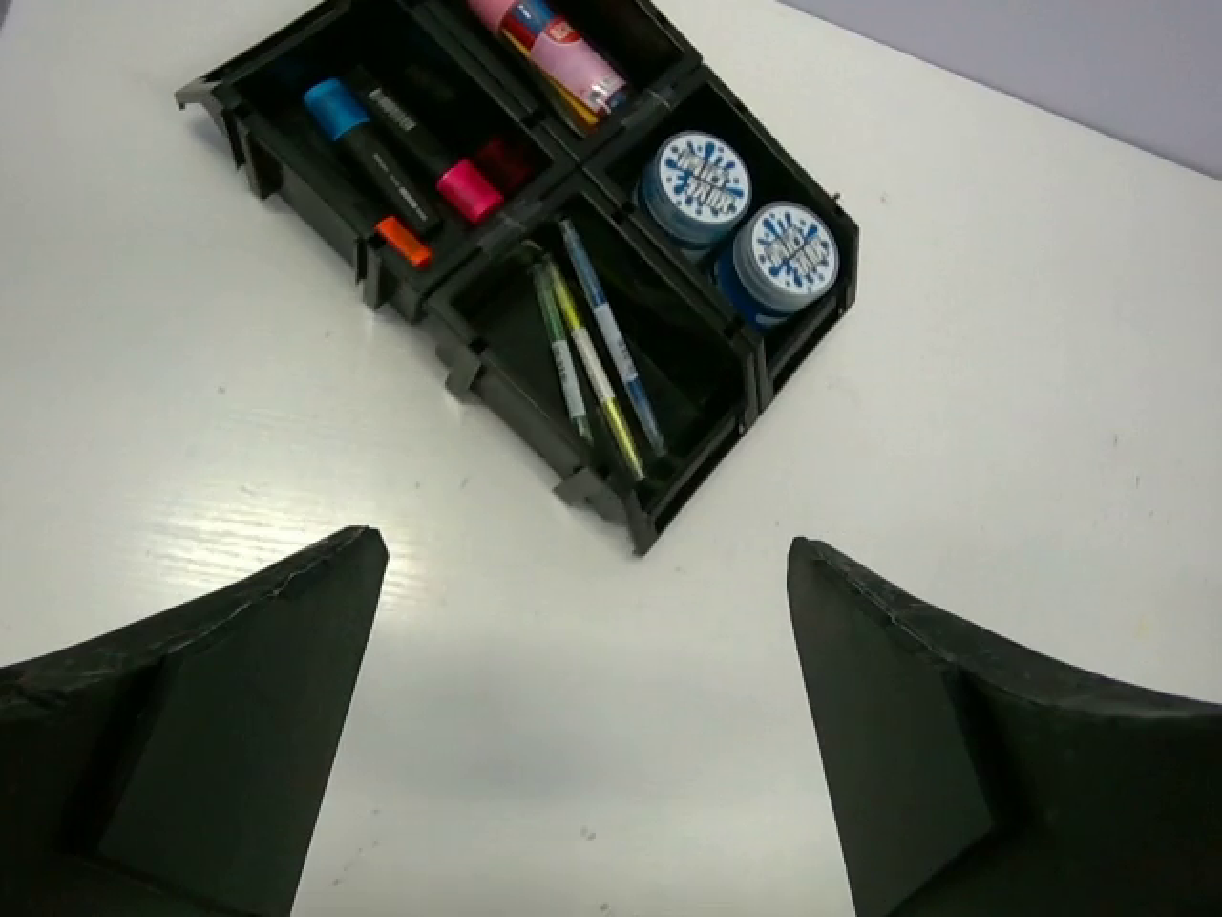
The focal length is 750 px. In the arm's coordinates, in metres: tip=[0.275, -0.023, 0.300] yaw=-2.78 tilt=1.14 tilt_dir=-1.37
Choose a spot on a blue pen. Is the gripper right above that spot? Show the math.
Blue pen: pixel (579, 256)
Going straight down, the gripper lands at: (432, 607)
Gap right in the image ≈ 0.066 m
Gap up in the image ≈ 0.201 m
Image right, in the arm's axes = (cos(yaw), sin(yaw)) = (cos(-2.78), sin(-2.78)) = (-0.935, -0.354)
Image up, in the arm's axes = (-sin(yaw), cos(yaw)) = (0.354, -0.935)
Move = gap right × image right + gap up × image up = 0.066 × (-0.935, -0.354) + 0.201 × (0.354, -0.935) = (0.009, -0.211) m
Goal = tip + move = (0.275, -0.023) + (0.009, -0.211) = (0.284, -0.234) m
Length of the move = √(0.009² + (-0.211)²) = 0.211 m
Lined up (within 0.02 m)? 0.211 ≥ 0.02, so no
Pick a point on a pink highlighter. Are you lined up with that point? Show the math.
Pink highlighter: pixel (587, 81)
Going straight down, the gripper lands at: (432, 607)
Gap right in the image ≈ 0.068 m
Gap up in the image ≈ 0.321 m
Image right, in the arm's axes = (cos(yaw), sin(yaw)) = (cos(-2.78), sin(-2.78)) = (-0.935, -0.354)
Image up, in the arm's axes = (-sin(yaw), cos(yaw)) = (0.354, -0.935)
Move = gap right × image right + gap up × image up = 0.068 × (-0.935, -0.354) + 0.321 × (0.354, -0.935) = (0.050, -0.324) m
Goal = tip + move = (0.275, -0.023) + (0.050, -0.324) = (0.325, -0.347) m
Length of the move = √(0.050² + (-0.324)²) = 0.328 m
Lined up (within 0.02 m)? 0.328 ≥ 0.02, so no
